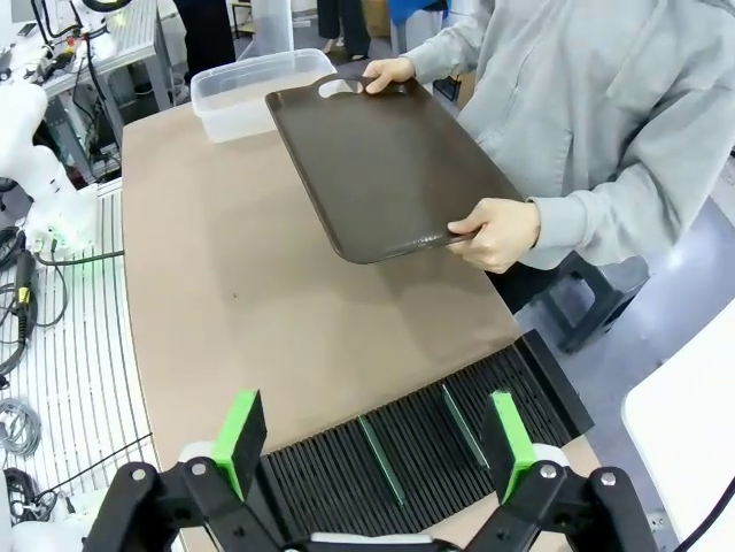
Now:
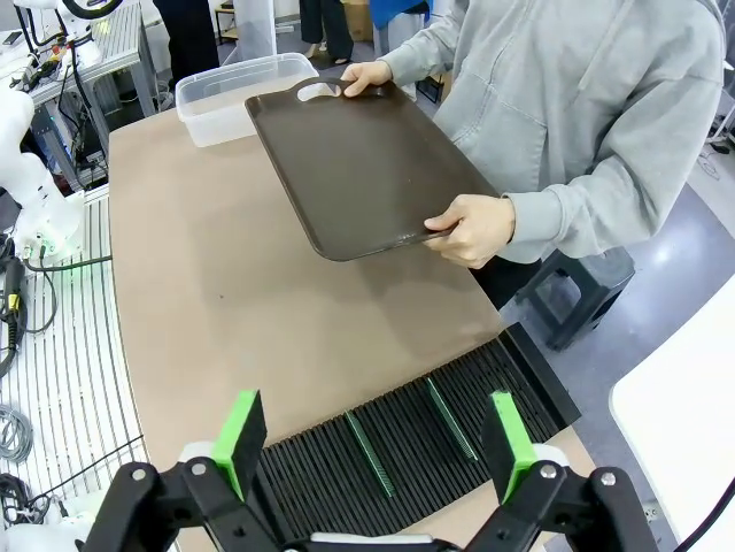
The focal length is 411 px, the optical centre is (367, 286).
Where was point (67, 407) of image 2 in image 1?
[76, 403]
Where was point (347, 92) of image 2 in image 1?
[369, 89]
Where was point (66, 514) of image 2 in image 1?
[72, 511]
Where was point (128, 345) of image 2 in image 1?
[139, 342]
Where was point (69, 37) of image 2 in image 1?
[84, 29]
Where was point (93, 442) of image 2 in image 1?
[102, 438]
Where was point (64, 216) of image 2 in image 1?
[77, 210]
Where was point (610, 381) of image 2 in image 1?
[622, 387]
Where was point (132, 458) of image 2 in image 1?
[141, 456]
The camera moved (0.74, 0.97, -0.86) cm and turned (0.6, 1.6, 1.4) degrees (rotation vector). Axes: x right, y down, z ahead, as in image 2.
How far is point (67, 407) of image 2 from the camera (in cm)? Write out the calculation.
In image 1: (76, 403)
Lens distortion: too large to triangulate
Estimated depth ~ 64.6 cm
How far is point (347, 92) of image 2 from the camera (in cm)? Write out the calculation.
In image 1: (369, 89)
Lens distortion: too large to triangulate
Estimated depth ~ 69.0 cm
